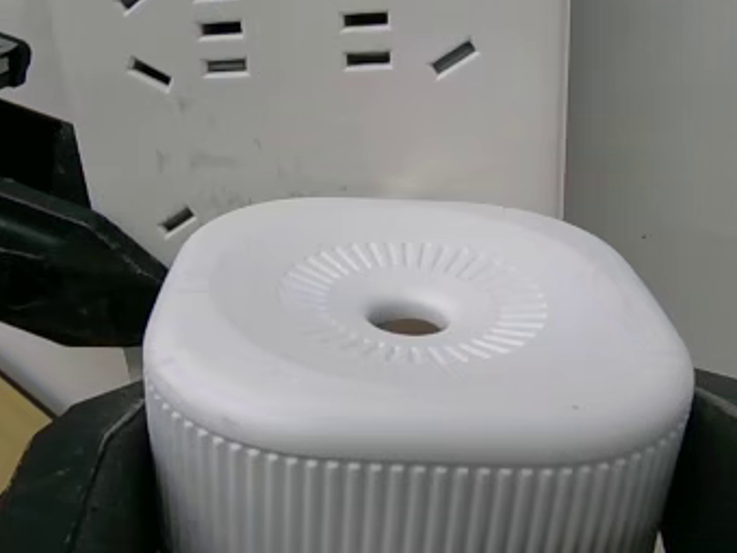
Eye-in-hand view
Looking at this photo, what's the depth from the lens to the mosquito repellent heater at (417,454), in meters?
0.072 meters
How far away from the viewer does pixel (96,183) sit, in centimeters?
14.5 centimeters
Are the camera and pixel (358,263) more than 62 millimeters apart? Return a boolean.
true
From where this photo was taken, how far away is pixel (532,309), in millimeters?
95 millimeters
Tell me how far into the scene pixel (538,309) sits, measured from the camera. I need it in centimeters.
9.5 centimeters
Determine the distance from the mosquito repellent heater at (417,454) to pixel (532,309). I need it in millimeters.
29 millimeters
